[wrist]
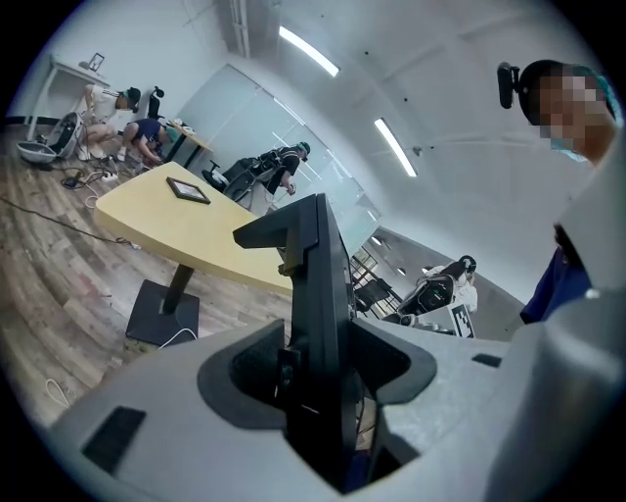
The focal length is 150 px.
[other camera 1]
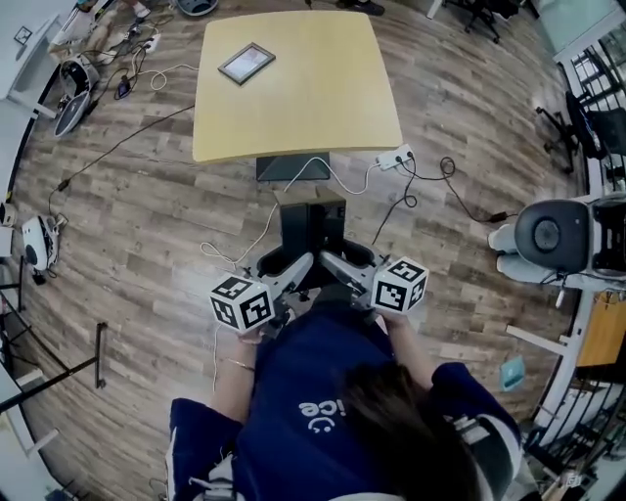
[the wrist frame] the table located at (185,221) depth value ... 0.3 m.
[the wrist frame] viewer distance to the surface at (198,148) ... 1.9 m.
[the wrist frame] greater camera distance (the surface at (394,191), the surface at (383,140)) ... The surface at (394,191).
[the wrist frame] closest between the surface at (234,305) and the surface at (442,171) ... The surface at (234,305).
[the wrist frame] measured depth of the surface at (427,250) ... 2.8 m.
